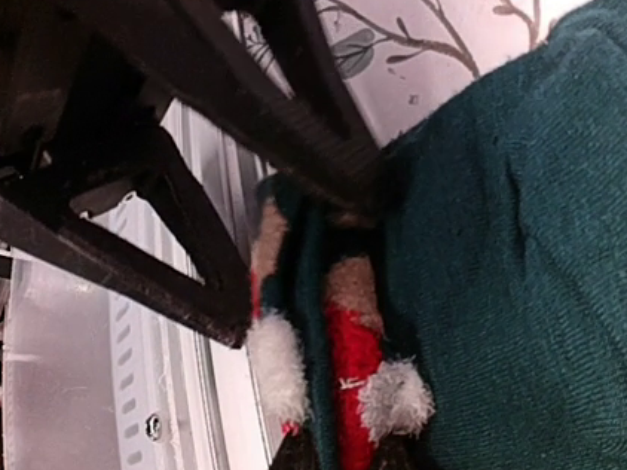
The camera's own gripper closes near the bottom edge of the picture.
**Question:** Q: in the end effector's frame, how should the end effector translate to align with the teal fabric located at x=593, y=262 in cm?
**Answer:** right by 3.3 cm / up by 5.2 cm

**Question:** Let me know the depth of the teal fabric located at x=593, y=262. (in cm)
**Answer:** 6.2 cm

